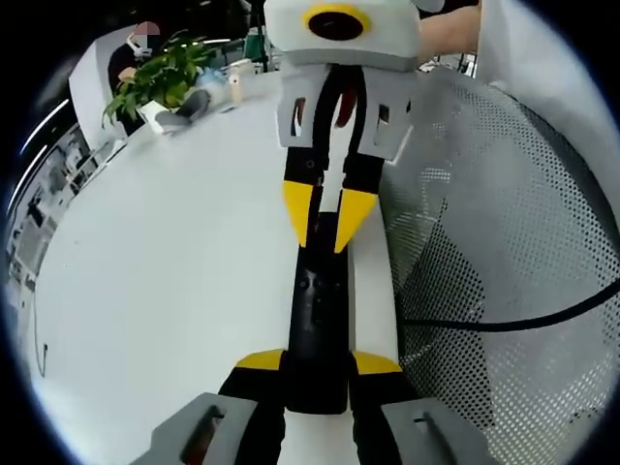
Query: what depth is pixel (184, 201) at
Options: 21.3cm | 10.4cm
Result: 21.3cm
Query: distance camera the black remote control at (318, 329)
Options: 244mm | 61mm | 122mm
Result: 122mm
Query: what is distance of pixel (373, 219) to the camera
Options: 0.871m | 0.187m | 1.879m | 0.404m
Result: 0.187m
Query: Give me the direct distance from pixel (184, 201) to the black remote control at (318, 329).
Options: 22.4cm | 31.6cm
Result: 22.4cm
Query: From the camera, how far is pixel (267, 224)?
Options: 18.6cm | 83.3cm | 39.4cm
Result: 18.6cm
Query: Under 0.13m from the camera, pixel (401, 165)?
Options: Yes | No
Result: No
